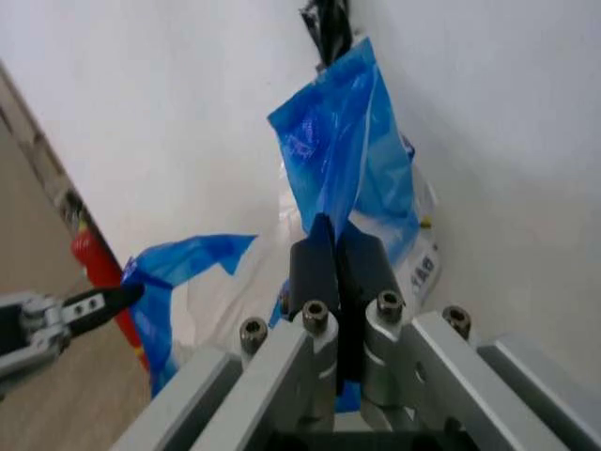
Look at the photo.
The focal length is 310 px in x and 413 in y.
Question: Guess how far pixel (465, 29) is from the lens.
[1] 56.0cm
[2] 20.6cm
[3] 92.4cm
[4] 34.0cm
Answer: 4

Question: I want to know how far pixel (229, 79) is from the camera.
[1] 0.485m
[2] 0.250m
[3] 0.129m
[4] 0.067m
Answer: 1

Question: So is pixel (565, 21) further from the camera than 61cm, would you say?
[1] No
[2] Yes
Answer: 1

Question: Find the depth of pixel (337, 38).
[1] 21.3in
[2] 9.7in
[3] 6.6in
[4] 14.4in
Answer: 4

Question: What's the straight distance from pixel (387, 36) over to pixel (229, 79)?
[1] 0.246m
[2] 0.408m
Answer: 1

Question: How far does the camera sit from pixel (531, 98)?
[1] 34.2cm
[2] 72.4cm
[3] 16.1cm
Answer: 1

